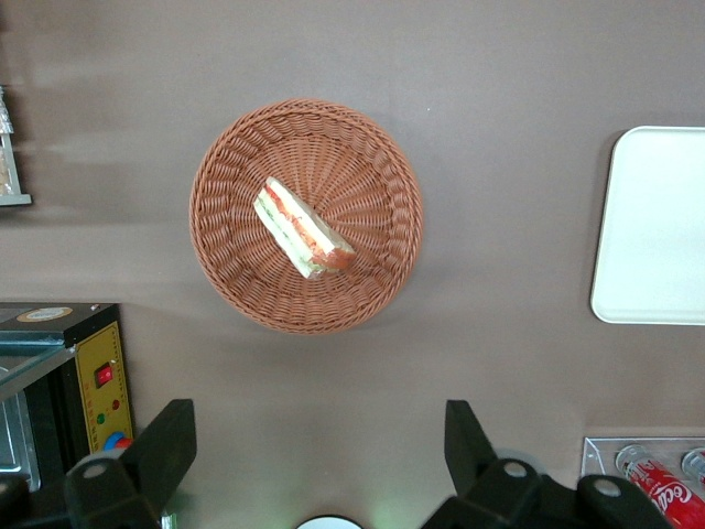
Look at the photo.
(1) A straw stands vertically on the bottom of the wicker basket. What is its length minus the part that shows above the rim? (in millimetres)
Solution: 42
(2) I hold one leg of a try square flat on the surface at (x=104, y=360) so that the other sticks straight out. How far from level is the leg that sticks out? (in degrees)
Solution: 2
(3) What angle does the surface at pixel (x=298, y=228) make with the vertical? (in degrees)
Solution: 50
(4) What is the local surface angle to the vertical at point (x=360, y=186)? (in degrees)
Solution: 88
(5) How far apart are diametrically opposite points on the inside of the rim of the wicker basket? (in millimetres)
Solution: 275
